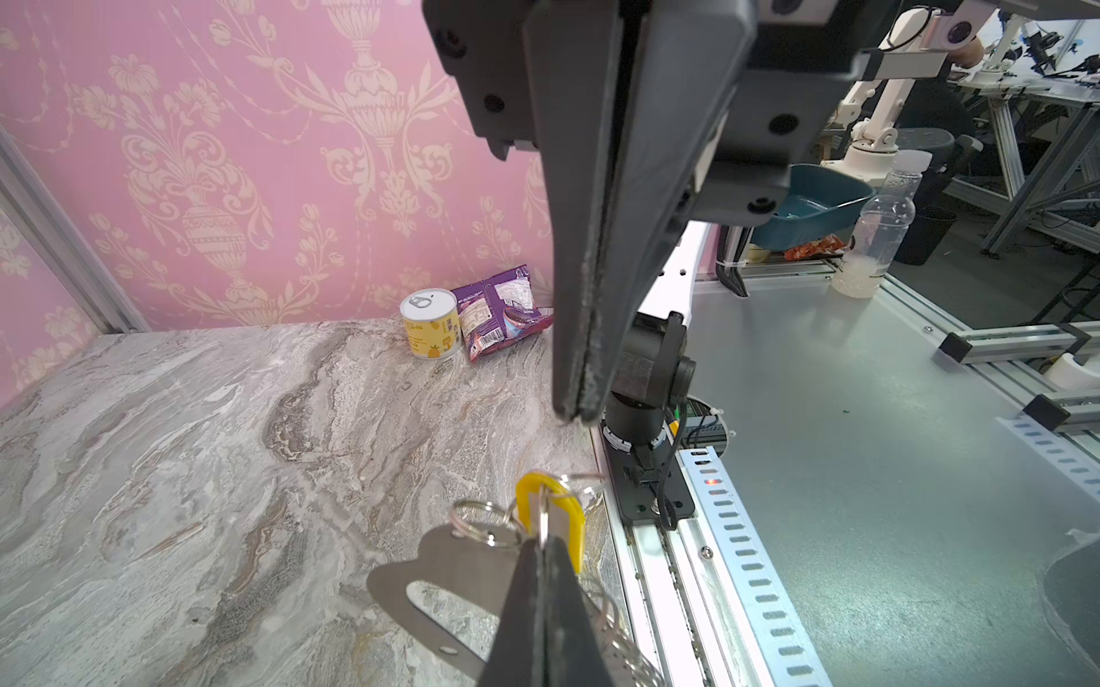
1. Trimming the image from the bottom edge upward, which of the purple packet at pixel (498, 313) or the yellow tag at pixel (529, 485) stays visible longer? Return JSON.
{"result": "the purple packet"}
2. At a constant speed, which of the small can at pixel (429, 308) or the yellow tag at pixel (529, 485) would the camera reach sooner if heading straight for it? Return JSON.
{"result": "the yellow tag"}
3. If a robot cleared objects in order of distance from the camera, nearest first, would the yellow tag at pixel (529, 485) be cleared before the purple packet at pixel (498, 313)? Return JSON.
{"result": "yes"}
